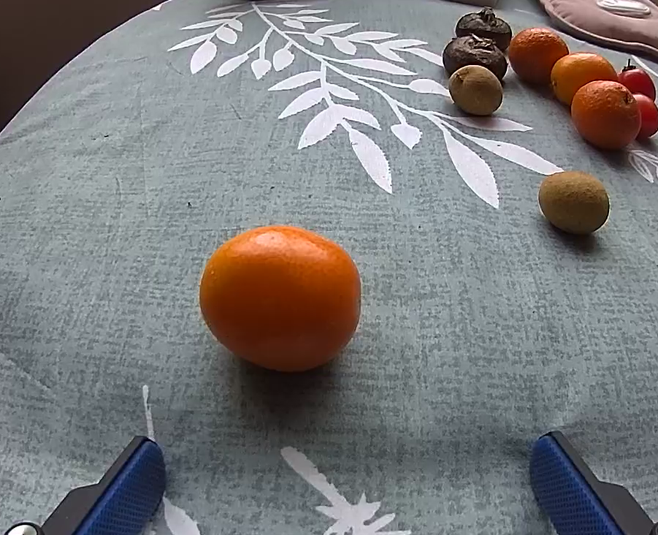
Tell me how far into the scene the surface at x=496, y=313 sits, measured from the camera. Report lengths in cm. Number only. Answer: 13.1
From the camera, how far is the surface at x=545, y=300 in cm? Number only. Answer: 13.3
Find the distance between the surface at x=368, y=283 and the surface at x=36, y=77. Report lengths in cm. Number only. Answer: 84.7
